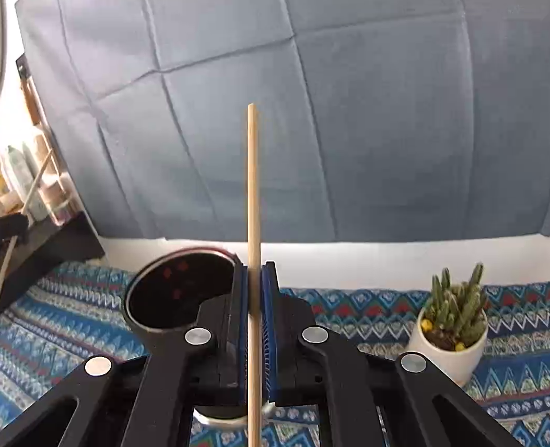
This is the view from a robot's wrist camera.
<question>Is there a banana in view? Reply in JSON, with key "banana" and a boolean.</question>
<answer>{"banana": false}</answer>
<question>What's the z-distance of point (x=322, y=268) from the camera?</question>
<answer>approximately 510 millimetres</answer>
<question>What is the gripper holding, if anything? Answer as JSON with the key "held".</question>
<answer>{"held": "thin wooden stick"}</answer>
<question>How far does point (x=244, y=324) lie from the point of view of this shot?</question>
<answer>approximately 97 millimetres</answer>
<question>How far is the holder at (x=165, y=259) from me, looking through this camera?</question>
<answer>approximately 284 millimetres</answer>
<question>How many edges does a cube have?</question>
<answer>12 edges</answer>
<question>Distance from camera: which is greater, point (x=399, y=256) or the white pot at (x=452, y=327)?</question>
<answer>point (x=399, y=256)</answer>
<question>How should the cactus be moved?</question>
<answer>Grip its pot, avoiding the spines.</answer>
